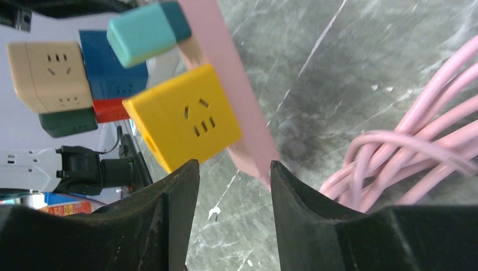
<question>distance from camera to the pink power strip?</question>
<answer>about 17.0 cm</answer>
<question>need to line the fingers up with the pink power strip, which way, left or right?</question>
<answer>left</answer>
